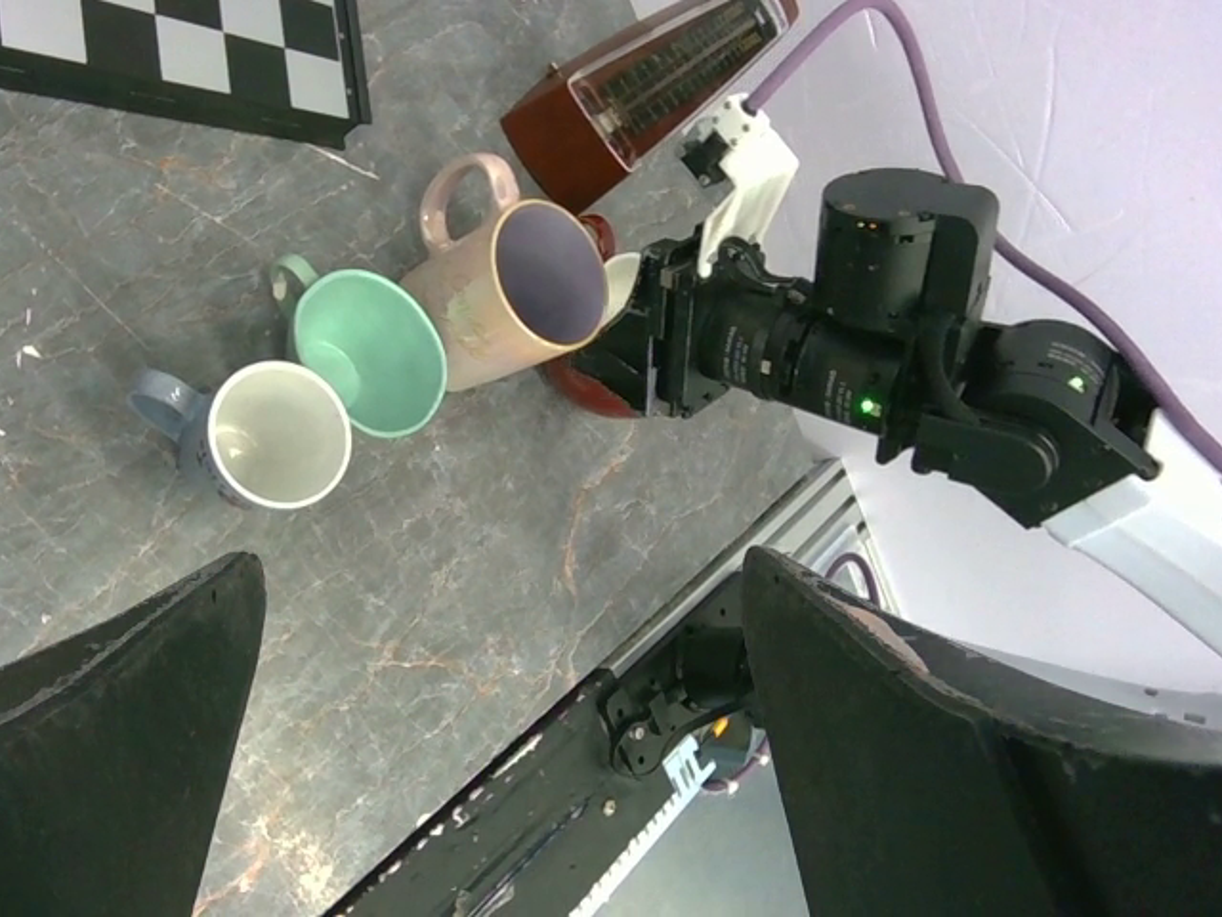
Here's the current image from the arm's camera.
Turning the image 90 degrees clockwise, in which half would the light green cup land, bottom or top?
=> Top.
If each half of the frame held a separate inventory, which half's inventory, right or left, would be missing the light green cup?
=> Right.
